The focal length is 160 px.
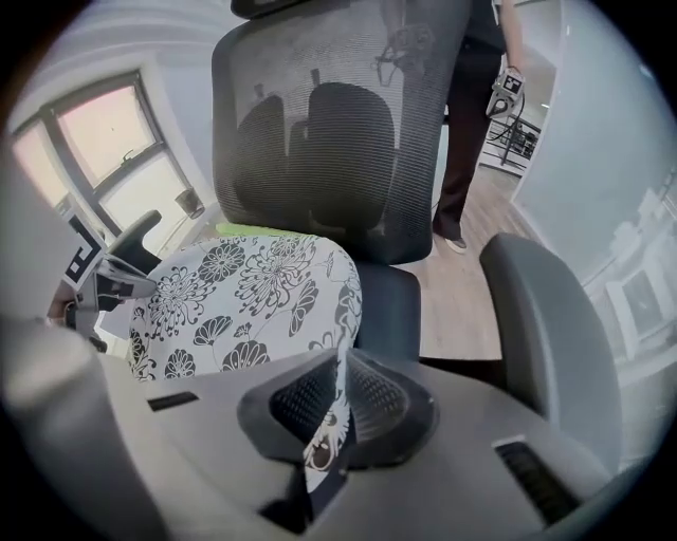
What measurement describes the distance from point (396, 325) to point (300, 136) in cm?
32.3

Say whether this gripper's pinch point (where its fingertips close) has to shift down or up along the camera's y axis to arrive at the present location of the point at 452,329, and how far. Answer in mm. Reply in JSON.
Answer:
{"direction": "down", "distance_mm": 201}

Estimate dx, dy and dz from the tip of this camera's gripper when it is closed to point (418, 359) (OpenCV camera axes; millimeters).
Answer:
(107, 62, 74)

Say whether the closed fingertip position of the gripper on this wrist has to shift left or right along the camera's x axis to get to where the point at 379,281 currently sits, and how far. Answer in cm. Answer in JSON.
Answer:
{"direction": "right", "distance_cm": 7.3}

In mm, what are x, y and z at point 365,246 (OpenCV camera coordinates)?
(48, -48, 306)

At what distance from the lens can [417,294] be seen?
0.823ft

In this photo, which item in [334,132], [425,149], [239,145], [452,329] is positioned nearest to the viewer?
[425,149]

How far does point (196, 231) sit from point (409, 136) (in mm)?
1810

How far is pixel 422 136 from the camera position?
0.507 feet

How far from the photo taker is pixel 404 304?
9.35 inches

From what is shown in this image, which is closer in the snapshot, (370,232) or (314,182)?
(314,182)

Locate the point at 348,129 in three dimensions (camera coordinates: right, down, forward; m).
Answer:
(0.011, -0.200, 0.181)

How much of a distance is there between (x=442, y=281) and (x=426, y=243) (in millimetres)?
619

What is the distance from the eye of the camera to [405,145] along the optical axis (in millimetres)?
169

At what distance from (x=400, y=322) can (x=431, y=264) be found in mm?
711

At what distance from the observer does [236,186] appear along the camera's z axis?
28.1 cm

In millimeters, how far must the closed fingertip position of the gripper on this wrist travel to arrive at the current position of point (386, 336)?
127

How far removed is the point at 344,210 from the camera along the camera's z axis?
0.264 metres

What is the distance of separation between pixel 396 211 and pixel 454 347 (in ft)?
2.145

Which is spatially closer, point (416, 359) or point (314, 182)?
point (416, 359)

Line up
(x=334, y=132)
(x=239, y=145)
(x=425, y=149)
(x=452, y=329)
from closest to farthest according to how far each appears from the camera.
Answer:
(x=425, y=149) → (x=334, y=132) → (x=239, y=145) → (x=452, y=329)

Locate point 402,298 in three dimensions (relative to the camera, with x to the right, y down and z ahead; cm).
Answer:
(9.8, 4.3, 24.5)

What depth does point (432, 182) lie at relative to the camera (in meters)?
0.178

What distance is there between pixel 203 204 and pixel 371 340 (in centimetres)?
201.2

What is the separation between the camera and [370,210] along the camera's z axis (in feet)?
0.803

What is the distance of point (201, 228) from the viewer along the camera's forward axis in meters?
1.248

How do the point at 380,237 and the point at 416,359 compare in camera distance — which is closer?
the point at 416,359
